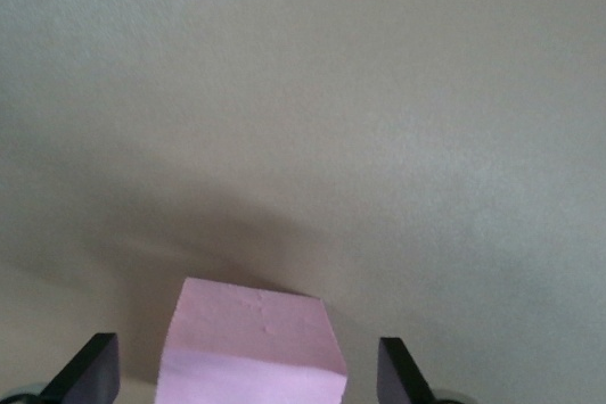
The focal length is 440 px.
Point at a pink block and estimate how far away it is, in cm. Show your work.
Pixel: (252, 384)
Endpoints: (161, 368), (341, 397)
Apparent span = sqrt((341 - 161)^2 + (397 - 368)^2) = 182 px
True span: about 6.2 cm
Distance = focal length * true span / apparent span = 440 * 6.2 / 182 = 15.0 cm
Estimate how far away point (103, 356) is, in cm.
13.8
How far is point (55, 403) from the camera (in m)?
0.114
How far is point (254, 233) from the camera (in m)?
0.200
